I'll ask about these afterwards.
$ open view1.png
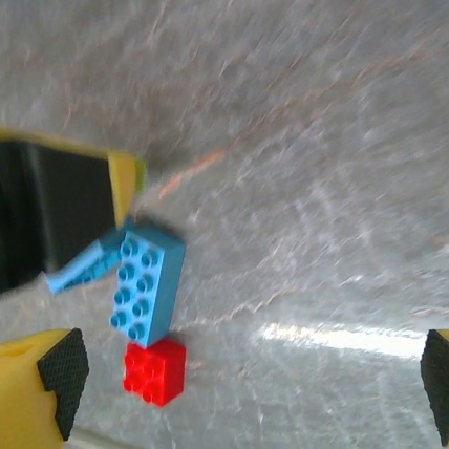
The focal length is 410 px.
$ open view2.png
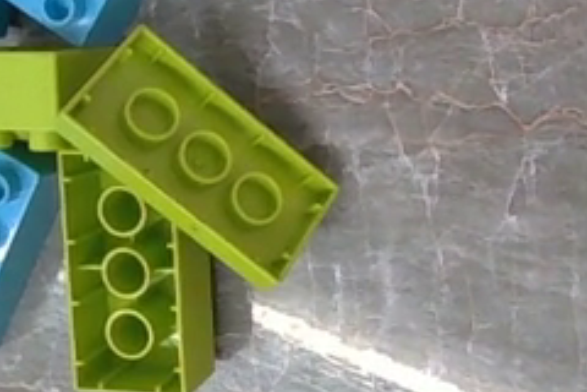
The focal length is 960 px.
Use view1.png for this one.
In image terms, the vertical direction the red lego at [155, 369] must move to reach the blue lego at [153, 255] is up.
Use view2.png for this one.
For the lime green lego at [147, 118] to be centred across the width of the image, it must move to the right.
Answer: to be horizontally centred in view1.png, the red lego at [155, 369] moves right.
